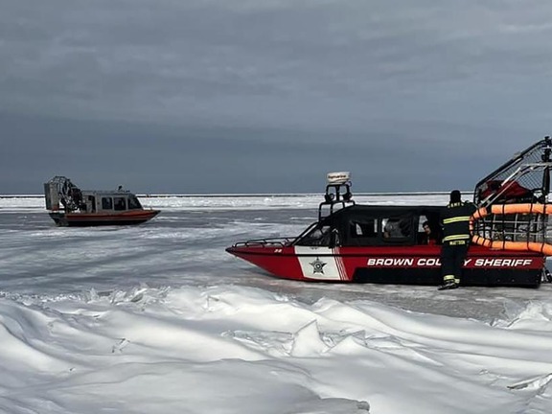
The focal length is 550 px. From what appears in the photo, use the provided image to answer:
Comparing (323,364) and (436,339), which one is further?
(436,339)

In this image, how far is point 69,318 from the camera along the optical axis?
477 cm

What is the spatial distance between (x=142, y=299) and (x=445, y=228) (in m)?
4.48

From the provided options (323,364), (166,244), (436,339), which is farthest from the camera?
(166,244)

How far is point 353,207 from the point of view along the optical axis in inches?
337

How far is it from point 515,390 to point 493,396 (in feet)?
0.68

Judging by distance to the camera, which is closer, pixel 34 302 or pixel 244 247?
pixel 34 302

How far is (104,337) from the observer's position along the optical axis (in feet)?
13.9

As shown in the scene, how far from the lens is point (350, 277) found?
28.4ft

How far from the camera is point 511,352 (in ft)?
13.3

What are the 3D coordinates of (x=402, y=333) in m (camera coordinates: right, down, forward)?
(1.05, 1.06, 4.62)

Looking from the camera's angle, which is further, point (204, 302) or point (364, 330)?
point (204, 302)

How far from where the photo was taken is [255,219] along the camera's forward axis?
82.2 feet

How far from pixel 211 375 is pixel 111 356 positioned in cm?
91

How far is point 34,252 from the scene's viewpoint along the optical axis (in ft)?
41.3

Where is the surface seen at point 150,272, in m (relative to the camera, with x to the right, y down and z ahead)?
(-2.23, 1.17, 9.82)

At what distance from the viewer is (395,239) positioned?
846cm

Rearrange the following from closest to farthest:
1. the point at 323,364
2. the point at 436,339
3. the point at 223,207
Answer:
the point at 323,364
the point at 436,339
the point at 223,207

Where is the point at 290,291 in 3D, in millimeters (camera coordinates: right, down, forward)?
(221, 1263, 8230)

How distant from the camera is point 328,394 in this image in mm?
3131

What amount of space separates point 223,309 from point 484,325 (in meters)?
2.38

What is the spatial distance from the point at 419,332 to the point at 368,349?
1.03 meters

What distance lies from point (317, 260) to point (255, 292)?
10.3 feet
